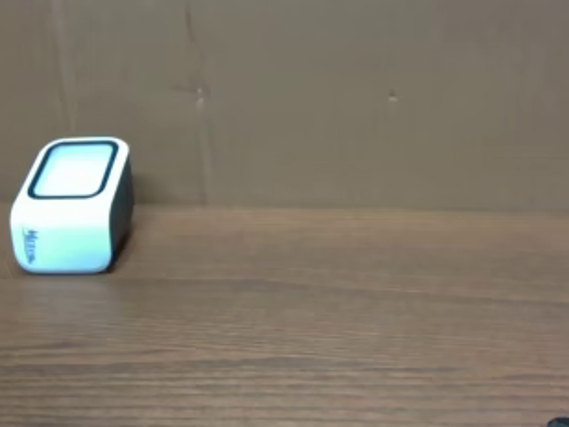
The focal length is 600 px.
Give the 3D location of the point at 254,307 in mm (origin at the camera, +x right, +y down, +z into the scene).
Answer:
(-24, 73, 463)

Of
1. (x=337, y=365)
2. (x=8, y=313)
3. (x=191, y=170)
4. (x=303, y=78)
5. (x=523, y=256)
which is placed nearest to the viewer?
(x=337, y=365)

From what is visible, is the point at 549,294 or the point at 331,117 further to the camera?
the point at 331,117

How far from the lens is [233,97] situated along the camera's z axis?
59.8 cm

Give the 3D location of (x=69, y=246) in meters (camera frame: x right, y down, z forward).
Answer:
(-0.184, 0.028, 0.502)

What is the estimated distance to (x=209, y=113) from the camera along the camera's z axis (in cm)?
60.9

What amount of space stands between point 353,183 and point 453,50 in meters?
0.156

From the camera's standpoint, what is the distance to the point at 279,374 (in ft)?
1.282

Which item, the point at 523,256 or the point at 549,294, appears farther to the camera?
the point at 523,256

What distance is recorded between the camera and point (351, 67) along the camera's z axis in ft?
1.875

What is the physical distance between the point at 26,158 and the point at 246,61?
0.909ft

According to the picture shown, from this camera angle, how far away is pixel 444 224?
0.588 m

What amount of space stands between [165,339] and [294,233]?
0.191m

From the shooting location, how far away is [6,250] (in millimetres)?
565

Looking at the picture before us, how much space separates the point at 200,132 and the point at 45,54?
0.592 feet

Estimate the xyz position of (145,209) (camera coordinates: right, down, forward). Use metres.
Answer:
(-0.152, -0.004, 0.645)

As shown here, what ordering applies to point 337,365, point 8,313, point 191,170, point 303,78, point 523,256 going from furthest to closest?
point 191,170, point 303,78, point 523,256, point 8,313, point 337,365

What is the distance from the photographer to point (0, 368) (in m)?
0.400

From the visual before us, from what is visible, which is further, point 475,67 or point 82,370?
point 475,67

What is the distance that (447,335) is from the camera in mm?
425

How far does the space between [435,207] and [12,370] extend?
16.42 inches

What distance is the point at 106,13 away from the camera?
0.585 meters

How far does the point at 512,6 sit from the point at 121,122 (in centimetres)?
39.1
